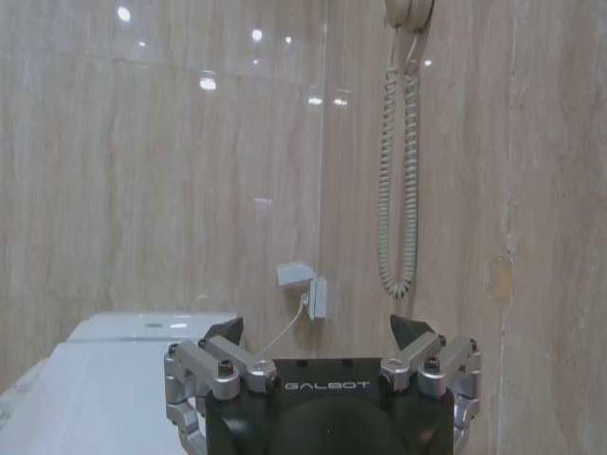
Tell me the distance from the viewpoint to pixel (314, 88). Roughly is fine. Answer: 108 centimeters
hey which is further back, pixel (205, 109) or pixel (515, 422) Answer: pixel (205, 109)
When you look at this photo, can you tell me which of the two, pixel (385, 275) or pixel (264, 146), is positioned farther away from the camera that took it? Answer: pixel (264, 146)
From where this photo was taken, how far away is pixel (152, 282)? Roughly is fine. Answer: 98 centimeters
How far is pixel (314, 88) to pixel (205, 109)? Roughly is fine. Answer: 37 centimeters
